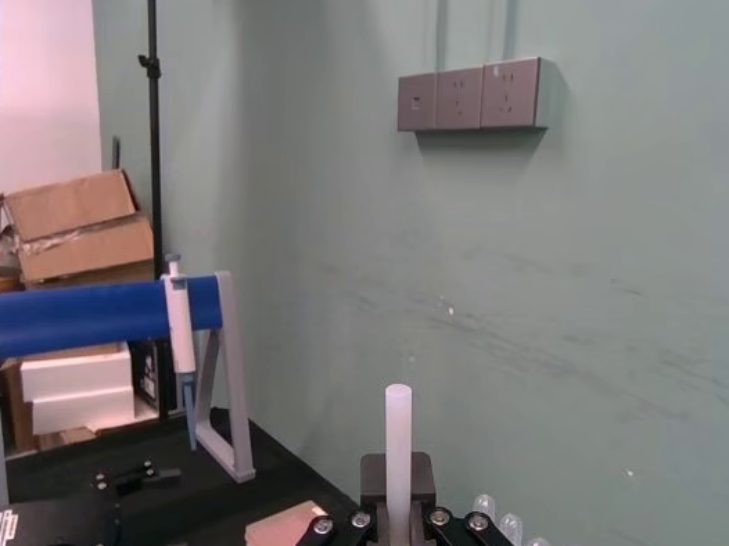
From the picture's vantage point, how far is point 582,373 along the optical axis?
0.723 m

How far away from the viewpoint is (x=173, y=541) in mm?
608

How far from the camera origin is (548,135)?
730 mm

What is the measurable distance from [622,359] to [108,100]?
232.1 centimetres

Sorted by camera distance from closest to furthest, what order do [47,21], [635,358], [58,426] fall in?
[635,358] < [58,426] < [47,21]

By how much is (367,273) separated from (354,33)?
44.9 cm

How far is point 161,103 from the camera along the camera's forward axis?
1.806m

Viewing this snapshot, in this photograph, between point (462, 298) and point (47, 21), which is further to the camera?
point (47, 21)

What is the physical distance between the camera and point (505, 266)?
0.804 metres

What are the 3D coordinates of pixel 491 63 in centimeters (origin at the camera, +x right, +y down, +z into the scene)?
(17.2, -28.6, 74.2)

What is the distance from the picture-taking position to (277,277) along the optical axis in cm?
132.3

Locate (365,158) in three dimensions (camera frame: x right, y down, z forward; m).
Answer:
(0.001, -0.214, 1.025)

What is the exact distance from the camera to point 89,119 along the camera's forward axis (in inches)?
95.28

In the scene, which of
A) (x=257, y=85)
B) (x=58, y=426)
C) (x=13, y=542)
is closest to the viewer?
(x=13, y=542)

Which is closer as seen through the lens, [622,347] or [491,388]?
[622,347]

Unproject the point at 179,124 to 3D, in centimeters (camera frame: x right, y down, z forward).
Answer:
(-58.2, -46.9, 171.0)

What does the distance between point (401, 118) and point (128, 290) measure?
49.7 cm

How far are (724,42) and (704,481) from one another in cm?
48.2

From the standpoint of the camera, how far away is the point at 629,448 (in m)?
0.682

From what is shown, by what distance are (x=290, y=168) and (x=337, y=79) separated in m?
0.246

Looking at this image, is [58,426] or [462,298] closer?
[462,298]

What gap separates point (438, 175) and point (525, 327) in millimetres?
282

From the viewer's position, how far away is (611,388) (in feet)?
2.278
